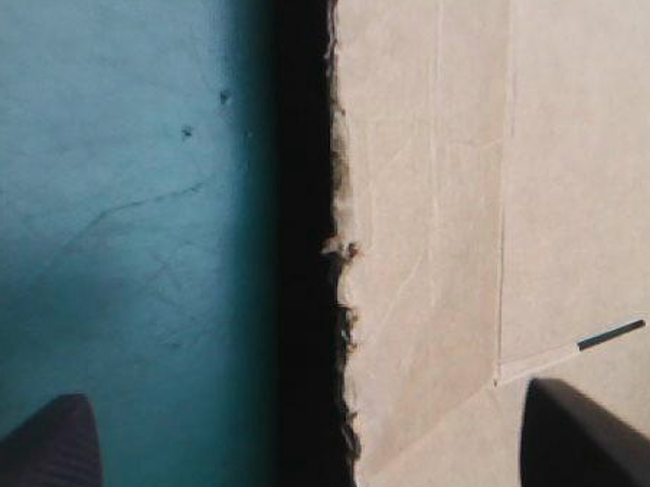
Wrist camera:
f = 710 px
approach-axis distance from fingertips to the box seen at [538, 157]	0.15 metres
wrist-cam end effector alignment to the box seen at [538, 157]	0.08 metres to the right, then 0.01 metres up
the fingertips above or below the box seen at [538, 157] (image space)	below
